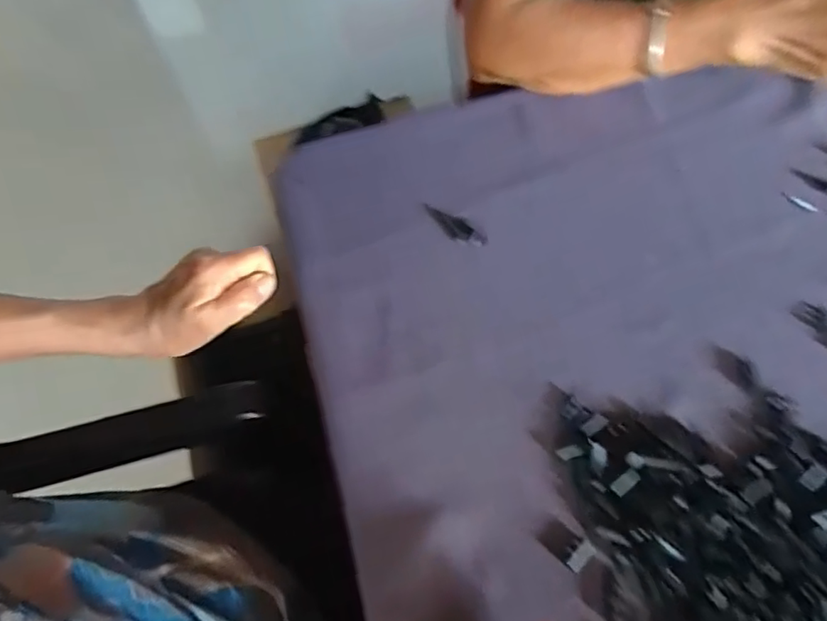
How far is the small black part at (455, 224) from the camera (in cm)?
44.5
